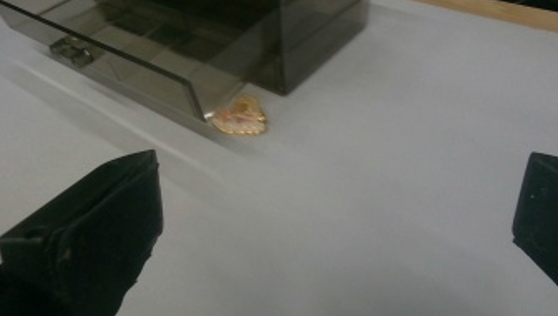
> the camera and point (274, 20) less than 3.9in apart?
(A) Yes
(B) No
B
> distance from camera to point (545, 185)?
(A) 2.9in
(B) 1.5in
A
> How far does the camera sit from point (298, 117)?
(A) 37.7in
(B) 15.6in
(C) 24.2in
(D) 10.0in
D
> Give me the range from the camera to point (35, 261).
(A) 2.2in
(B) 4.3in
A
> Tell me how far it is between point (298, 117) and point (288, 308).
(A) 2.8in
(B) 5.2in
B
